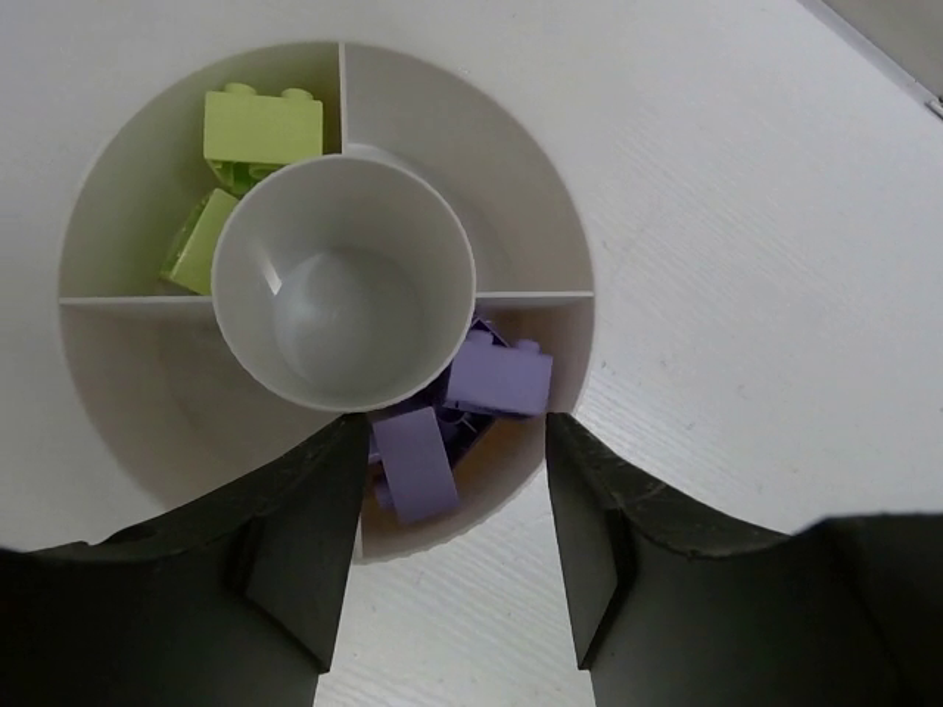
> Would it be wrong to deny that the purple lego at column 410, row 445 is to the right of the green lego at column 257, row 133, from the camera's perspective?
yes
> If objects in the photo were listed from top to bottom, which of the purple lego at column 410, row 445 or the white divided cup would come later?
the purple lego
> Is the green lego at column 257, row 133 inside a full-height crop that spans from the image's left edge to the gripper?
yes
